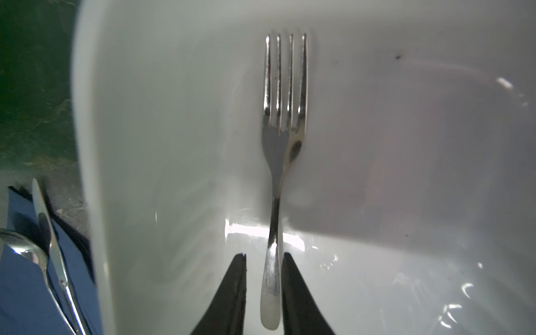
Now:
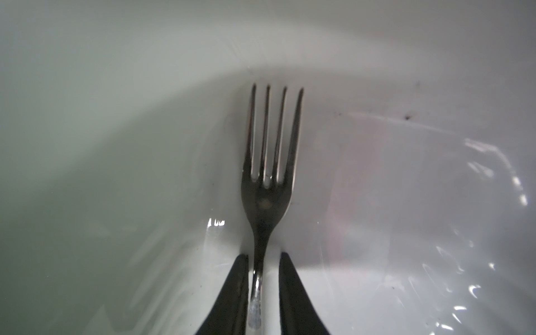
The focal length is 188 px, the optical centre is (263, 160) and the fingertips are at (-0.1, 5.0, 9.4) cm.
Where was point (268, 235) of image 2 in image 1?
[283, 177]
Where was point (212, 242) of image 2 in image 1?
[237, 187]
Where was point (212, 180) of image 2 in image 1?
[238, 130]
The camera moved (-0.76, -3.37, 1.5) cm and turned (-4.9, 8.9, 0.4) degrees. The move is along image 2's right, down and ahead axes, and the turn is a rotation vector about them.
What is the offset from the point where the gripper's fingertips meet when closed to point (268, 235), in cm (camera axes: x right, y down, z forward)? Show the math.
Same point in image 1: (283, 177)
Lens distortion: small
Without the rotation = (283, 177) rotated by (4.9, -8.9, -0.4) degrees = (254, 161)
Shift in y = 161 - 235 = -74 px
Pixels from centre = 161 - 160 = 1 px
Depth = (focal length * move down - pixels from centre * move ahead) / shift = (188 * (-3.37) - 1 * 1.5) / (-74) = (-633.56 - 1.5) / (-74) = -635.06 / (-74) = 8.6 cm
Right of the camera: about 0.2 cm
Down from the camera: about 3.2 cm
Offset = (right, down, depth) - fingertips = (0.2, 3.2, 8.6) - (-0.1, 5.0, 9.4) = (0.3, -1.8, -0.8) cm
Would the fingertips close on that exact spot? no
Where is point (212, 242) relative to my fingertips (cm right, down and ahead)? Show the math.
Same point in image 1: (237, 187)
Lens distortion: small
Without the rotation = (237, 187) rotated by (4.9, -8.9, -0.4) degrees = (207, 172)
Shift in y = 172 - 242 = -70 px
Pixels from centre = 172 - 160 = 12 px
Depth = (focal length * move down - pixels from centre * move ahead) / shift = (188 * (-3.37) - 12 * 1.5) / (-70) = (-633.56 - 18) / (-70) = -651.56 / (-70) = 9.3 cm
Right of the camera: about -2.5 cm
Down from the camera: about 3.8 cm
Offset = (right, down, depth) - fingertips = (-2.5, 3.8, 9.3) - (-0.1, 5.0, 9.4) = (-2.4, -1.2, -0.1) cm
Would the fingertips close on that exact spot? maybe
